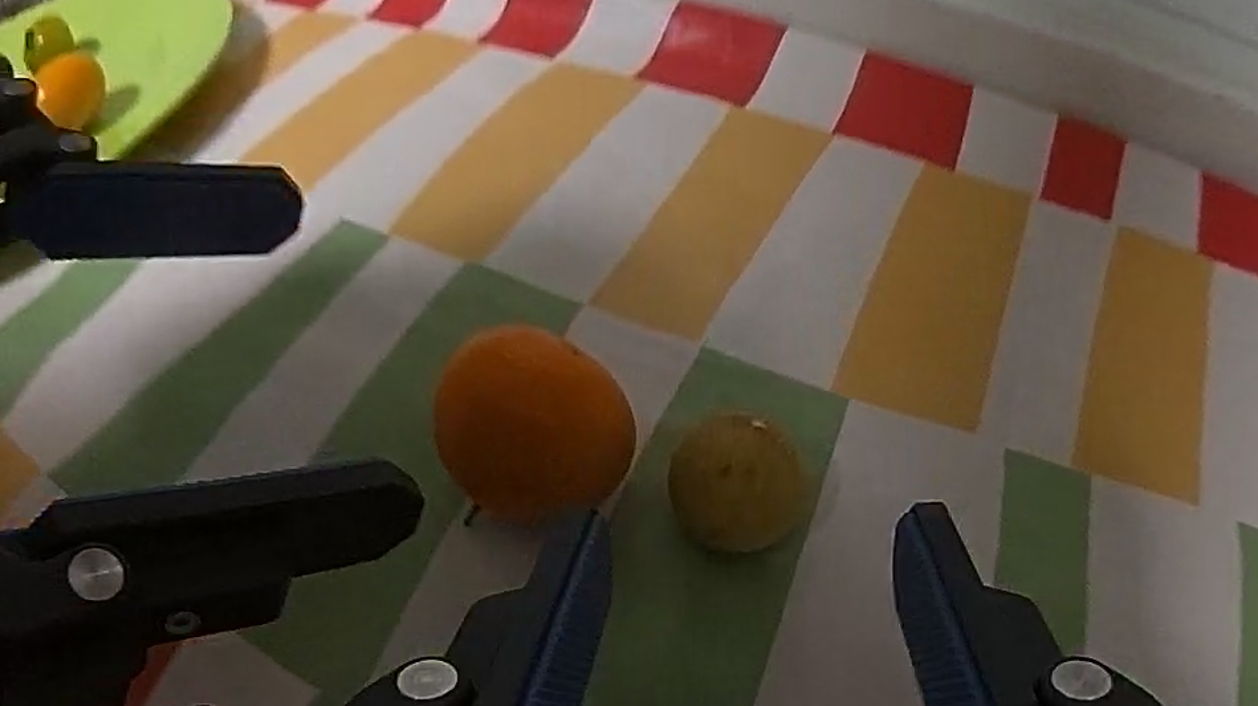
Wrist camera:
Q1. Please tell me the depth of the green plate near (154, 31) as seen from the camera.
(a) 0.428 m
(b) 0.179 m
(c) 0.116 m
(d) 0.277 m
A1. d

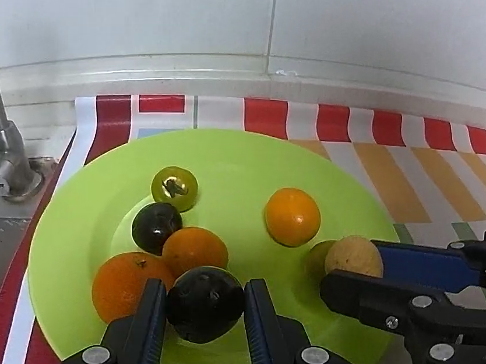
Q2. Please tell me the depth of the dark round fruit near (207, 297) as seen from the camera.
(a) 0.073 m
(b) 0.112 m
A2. b

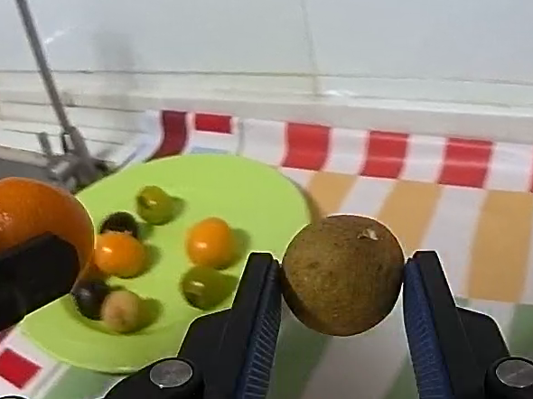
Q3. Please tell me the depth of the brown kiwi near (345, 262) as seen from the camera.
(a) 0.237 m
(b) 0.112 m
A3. b

